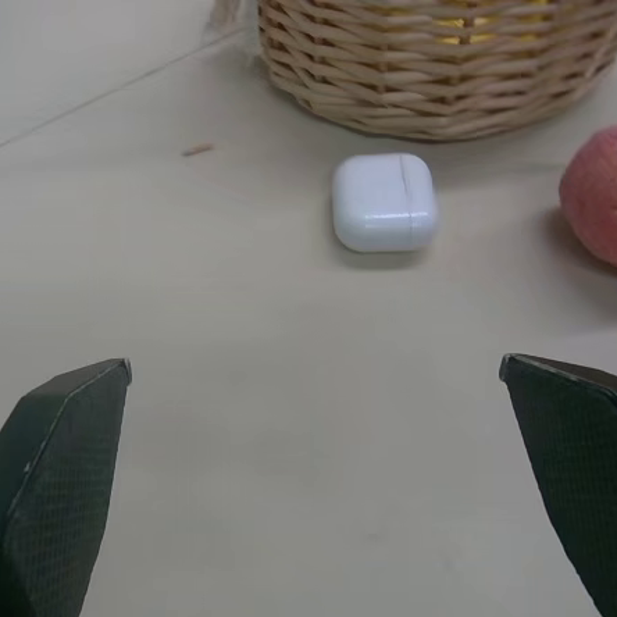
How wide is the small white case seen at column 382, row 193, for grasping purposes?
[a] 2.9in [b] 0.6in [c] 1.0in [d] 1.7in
[d] 1.7in
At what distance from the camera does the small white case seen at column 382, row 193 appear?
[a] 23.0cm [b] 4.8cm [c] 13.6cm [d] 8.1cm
[a] 23.0cm
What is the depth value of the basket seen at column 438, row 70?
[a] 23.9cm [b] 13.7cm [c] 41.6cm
[a] 23.9cm
